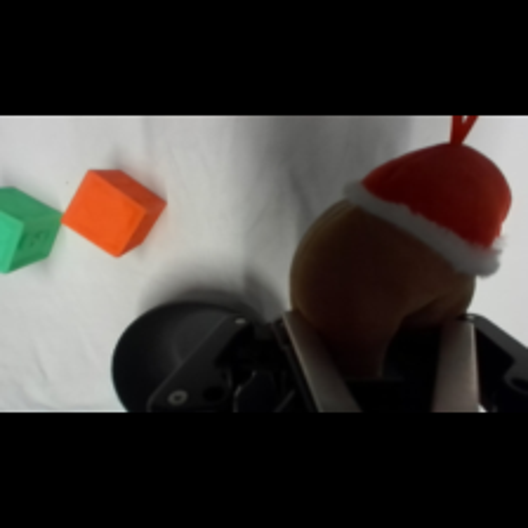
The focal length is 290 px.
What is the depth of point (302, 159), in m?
0.270
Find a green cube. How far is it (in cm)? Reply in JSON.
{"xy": [27, 229], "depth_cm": 25.2}
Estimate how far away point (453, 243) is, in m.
0.097
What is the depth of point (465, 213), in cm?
9.6
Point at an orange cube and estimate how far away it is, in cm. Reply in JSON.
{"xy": [114, 213], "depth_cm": 24.0}
